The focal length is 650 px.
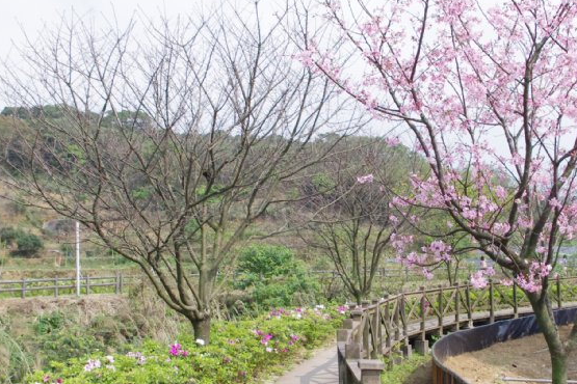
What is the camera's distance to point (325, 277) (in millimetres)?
23164

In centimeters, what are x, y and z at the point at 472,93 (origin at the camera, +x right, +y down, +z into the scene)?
(149, -80, 521)

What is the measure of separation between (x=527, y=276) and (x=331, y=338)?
10388mm

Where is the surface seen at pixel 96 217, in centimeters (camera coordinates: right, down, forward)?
(-193, 27, 685)

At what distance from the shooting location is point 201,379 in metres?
7.46

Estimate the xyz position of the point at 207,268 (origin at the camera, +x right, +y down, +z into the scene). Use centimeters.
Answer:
(-104, 100, 861)

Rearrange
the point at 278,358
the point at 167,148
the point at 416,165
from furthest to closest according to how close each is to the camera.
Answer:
the point at 416,165 > the point at 278,358 > the point at 167,148

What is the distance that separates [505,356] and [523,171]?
1085 centimetres

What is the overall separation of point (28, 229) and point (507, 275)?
1704 inches

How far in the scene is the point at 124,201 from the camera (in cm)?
771

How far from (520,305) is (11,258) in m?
32.1

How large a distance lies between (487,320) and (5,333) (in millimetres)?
12956

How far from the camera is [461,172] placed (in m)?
6.15

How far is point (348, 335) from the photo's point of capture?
833cm

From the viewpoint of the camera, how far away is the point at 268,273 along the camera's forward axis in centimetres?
2174

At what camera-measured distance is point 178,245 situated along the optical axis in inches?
305

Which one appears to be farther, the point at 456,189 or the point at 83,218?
the point at 83,218

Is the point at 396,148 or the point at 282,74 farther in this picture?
the point at 396,148

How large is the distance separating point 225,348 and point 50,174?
3.02m

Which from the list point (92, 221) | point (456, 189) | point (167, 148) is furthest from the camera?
point (167, 148)

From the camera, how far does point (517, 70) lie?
489 cm

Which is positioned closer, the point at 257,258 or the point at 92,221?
the point at 92,221

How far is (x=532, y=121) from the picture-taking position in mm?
4886
